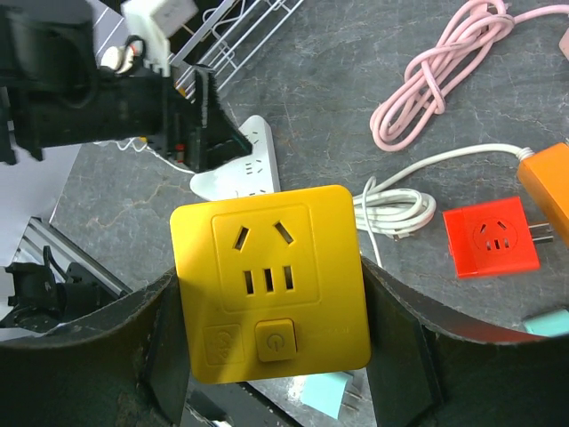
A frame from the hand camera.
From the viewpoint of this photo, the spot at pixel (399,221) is 336 mm away.
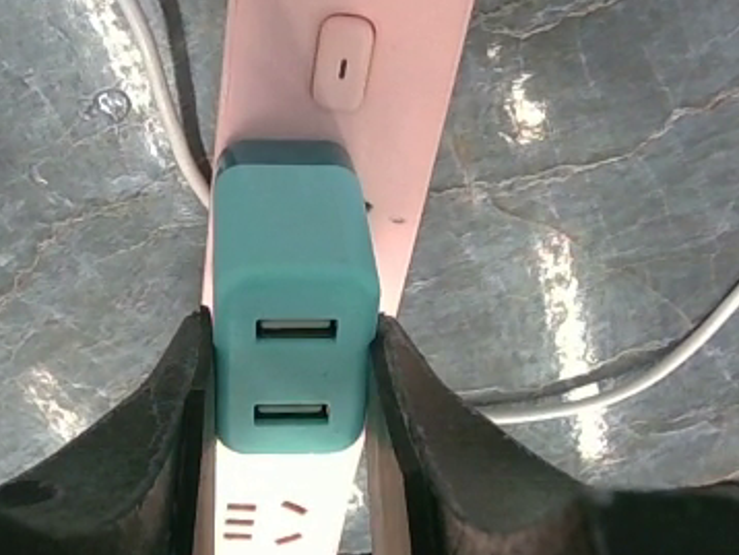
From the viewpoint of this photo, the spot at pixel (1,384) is 229 mm away.
